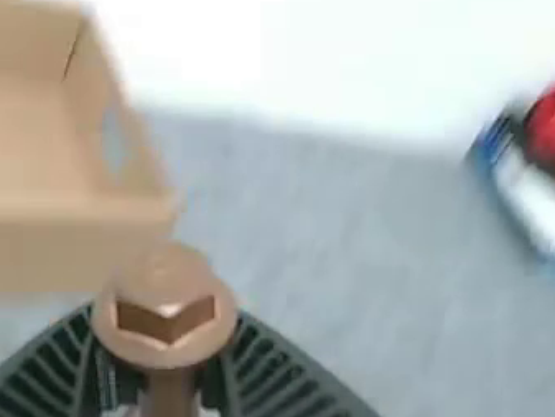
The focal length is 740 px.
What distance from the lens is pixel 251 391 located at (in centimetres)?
10.1

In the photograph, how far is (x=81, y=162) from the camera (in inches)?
18.53

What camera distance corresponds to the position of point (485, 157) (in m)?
0.722

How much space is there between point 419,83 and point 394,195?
0.332 ft

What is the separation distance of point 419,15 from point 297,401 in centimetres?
54.3

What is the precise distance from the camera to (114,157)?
0.446 m

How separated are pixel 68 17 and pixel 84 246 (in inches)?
7.40

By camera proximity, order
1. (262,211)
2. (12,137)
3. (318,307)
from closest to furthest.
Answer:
1. (12,137)
2. (318,307)
3. (262,211)

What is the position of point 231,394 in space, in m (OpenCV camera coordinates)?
(-0.006, 0.025, 0.100)

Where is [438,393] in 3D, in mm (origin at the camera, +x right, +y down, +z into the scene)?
(101, 116, 487)

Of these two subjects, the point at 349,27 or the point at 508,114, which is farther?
the point at 508,114

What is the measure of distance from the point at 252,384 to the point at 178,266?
0.070 feet

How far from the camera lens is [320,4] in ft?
1.824

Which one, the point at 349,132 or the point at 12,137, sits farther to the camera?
the point at 349,132

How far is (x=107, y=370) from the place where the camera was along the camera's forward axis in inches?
4.38

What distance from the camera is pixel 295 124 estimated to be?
636mm

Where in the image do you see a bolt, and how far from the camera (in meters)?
[160, 320], 0.104 meters

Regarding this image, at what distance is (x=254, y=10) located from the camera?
540 millimetres
